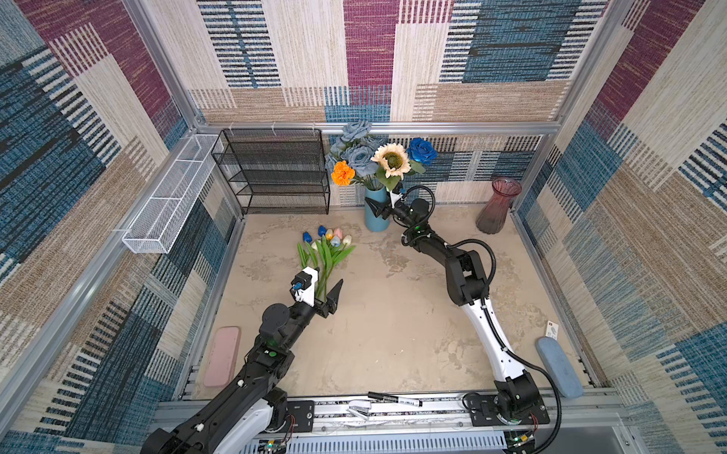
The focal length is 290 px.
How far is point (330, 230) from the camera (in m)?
1.125
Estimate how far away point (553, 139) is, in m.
1.010
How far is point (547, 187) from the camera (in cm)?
107.1
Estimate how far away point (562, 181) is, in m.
0.985
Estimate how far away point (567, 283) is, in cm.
97.4
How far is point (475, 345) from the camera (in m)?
0.870
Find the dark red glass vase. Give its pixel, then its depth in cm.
(492, 219), 106.1 cm
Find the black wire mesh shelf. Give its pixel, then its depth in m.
(276, 170), 1.130 m
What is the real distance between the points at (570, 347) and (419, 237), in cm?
55.9
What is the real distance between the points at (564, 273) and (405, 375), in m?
0.651
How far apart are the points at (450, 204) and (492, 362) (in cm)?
74.0
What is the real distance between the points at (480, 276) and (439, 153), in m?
0.537
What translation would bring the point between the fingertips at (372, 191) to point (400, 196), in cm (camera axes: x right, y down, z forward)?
9.0, 3.1, -9.6
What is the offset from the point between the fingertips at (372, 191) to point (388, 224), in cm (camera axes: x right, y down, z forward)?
6.7, 11.6, 12.6
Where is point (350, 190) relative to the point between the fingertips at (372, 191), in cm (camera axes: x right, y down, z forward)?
-8.8, -3.3, 17.2
